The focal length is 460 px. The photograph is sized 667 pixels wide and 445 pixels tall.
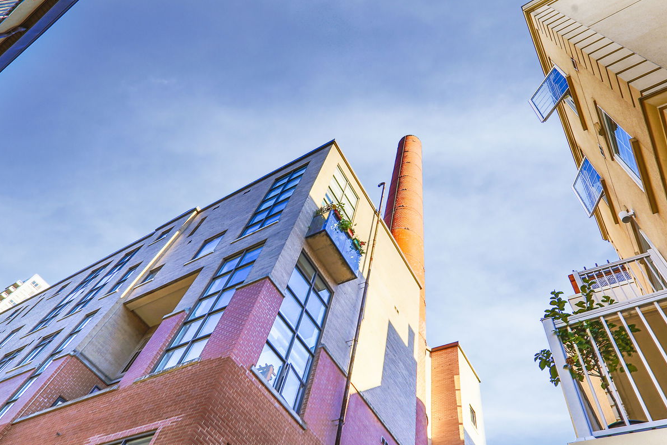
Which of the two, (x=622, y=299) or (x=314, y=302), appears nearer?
(x=622, y=299)

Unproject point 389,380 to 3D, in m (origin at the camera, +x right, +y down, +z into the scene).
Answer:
(1.99, 5.64, 16.03)

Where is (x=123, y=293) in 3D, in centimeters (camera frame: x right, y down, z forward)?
(-775, 265, 1681)

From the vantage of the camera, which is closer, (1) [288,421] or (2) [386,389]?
(1) [288,421]

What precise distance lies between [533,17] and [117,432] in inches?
605

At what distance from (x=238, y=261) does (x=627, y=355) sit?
1056 centimetres

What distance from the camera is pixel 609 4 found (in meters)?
9.65

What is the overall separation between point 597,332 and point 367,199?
1509 centimetres

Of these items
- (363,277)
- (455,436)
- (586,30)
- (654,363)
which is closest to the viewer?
(654,363)

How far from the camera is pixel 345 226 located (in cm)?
1501

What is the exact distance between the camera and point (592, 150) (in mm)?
12712

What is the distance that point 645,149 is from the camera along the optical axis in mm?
6980

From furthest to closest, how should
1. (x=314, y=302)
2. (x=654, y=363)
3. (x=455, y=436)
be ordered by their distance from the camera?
1. (x=455, y=436)
2. (x=314, y=302)
3. (x=654, y=363)

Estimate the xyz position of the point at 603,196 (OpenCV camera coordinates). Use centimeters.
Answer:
(799, -74, 1354)

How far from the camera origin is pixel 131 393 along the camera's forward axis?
10.3m

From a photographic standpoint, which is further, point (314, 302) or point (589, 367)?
point (314, 302)

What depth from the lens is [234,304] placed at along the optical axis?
11309mm

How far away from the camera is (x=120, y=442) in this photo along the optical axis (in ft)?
29.7

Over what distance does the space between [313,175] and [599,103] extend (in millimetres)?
9835

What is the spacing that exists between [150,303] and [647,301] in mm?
15246

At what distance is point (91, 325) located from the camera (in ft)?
51.9

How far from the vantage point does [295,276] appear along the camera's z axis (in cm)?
1330

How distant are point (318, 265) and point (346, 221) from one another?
176 cm
